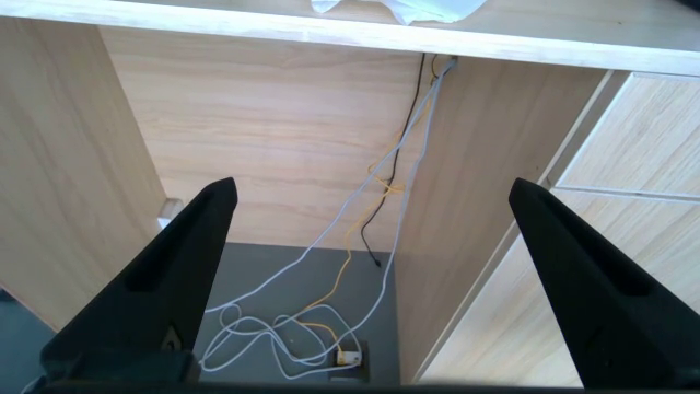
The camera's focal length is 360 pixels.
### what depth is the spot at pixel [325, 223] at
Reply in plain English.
Maybe 128.5 centimeters.

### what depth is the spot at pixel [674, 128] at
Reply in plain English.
Maybe 32.3 centimeters.

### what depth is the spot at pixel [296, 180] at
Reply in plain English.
Maybe 114.1 centimeters.

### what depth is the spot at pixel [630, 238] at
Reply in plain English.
Maybe 39.0 centimeters.

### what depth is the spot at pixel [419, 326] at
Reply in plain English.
Maybe 94.0 centimeters.

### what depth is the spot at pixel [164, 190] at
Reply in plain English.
Maybe 117.9 centimeters.

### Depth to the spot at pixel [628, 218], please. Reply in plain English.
Depth: 36.7 centimeters.

